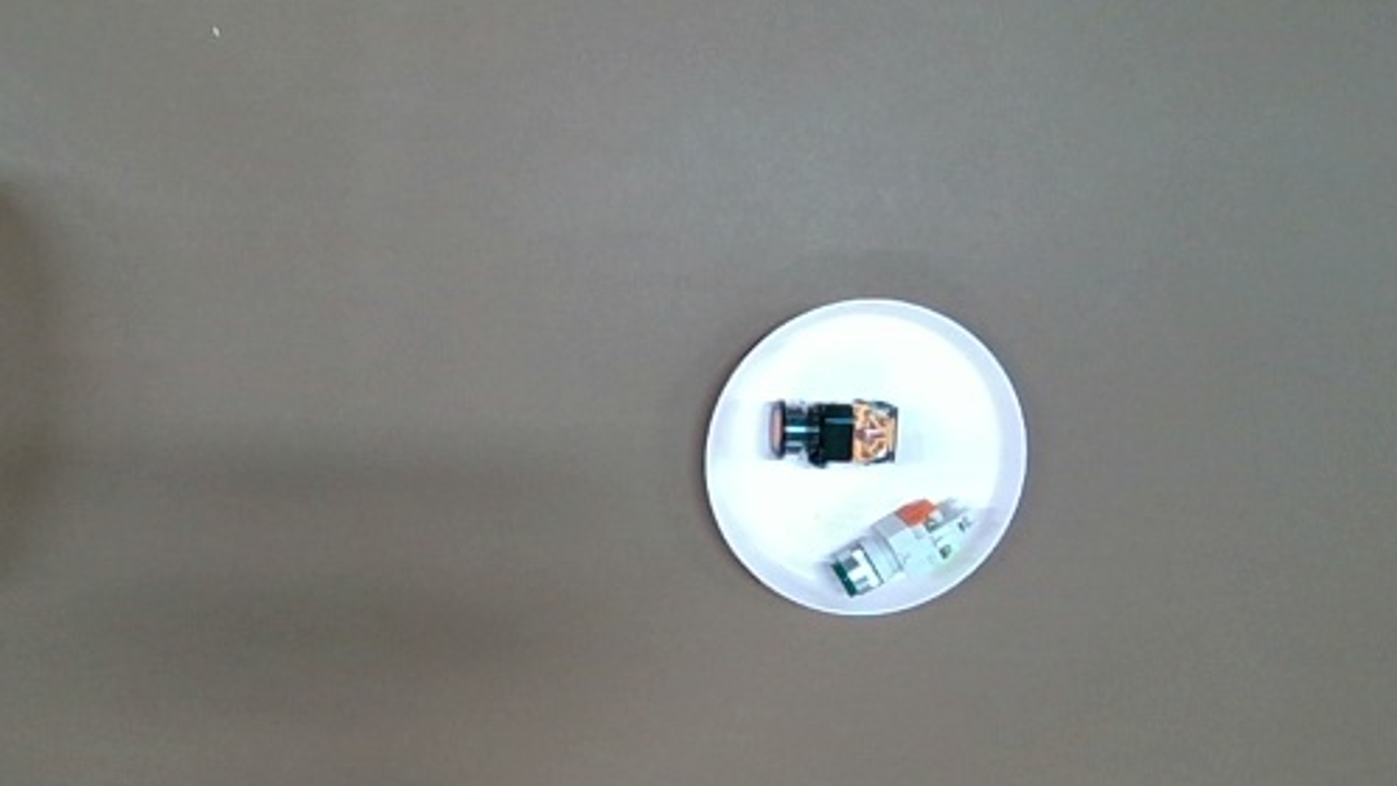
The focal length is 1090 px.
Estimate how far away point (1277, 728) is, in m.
0.663
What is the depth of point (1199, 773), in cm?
66.9
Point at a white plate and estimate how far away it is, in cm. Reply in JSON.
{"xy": [789, 515], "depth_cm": 64.5}
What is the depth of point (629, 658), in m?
0.668
